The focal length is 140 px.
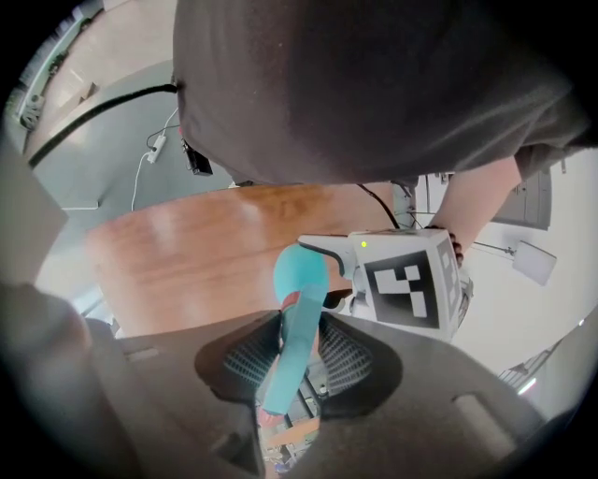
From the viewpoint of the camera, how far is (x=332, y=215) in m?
0.399

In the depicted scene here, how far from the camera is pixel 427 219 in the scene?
134.0 centimetres

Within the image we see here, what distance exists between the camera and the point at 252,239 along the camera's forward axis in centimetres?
32.4

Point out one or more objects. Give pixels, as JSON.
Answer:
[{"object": "bottle", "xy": [301, 271]}]

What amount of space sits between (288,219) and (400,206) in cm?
177.5

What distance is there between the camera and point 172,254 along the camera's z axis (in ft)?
0.834

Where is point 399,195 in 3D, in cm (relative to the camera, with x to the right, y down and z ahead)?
(121.9, -55.0, 149.4)

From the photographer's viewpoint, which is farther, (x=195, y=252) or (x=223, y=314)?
(x=223, y=314)

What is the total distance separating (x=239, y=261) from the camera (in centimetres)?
31.9

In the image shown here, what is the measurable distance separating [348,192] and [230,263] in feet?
1.279

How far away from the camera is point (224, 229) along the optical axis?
29.7cm

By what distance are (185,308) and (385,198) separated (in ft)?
2.356

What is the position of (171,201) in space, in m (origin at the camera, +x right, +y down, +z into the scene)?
(-0.283, -0.086, 0.240)

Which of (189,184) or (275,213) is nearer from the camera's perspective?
(275,213)

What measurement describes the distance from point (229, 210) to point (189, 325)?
320 mm

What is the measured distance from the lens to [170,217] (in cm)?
24.4

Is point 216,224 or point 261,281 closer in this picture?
point 216,224

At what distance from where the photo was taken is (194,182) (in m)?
0.878
